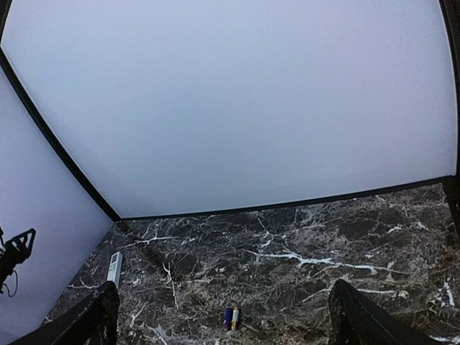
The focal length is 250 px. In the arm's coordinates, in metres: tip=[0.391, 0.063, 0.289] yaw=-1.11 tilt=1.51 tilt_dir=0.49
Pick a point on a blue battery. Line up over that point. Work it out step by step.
Blue battery: at (228, 312)
Spot straight below the gripper: below the picture
Error right in the picture ≈ -0.133 m
Error up in the picture ≈ 0.161 m
Picture right, in the arm's axes = (cos(yaw), sin(yaw)) = (cos(-1.11), sin(-1.11)) = (0.445, -0.896)
Picture up, in the arm's axes = (-sin(yaw), cos(yaw)) = (0.896, 0.445)
Move = error right * picture right + error up * picture up = -0.133 * (0.445, -0.896) + 0.161 * (0.896, 0.445) = (0.085, 0.191) m
Goal = tip + move = (0.391, 0.063) + (0.085, 0.191) = (0.476, 0.254) m
Length of the move = sqrt(0.085^2 + 0.191^2) = 0.209 m
Lined up before the move (within 0.02 m)? 0.209 >= 0.02, so no
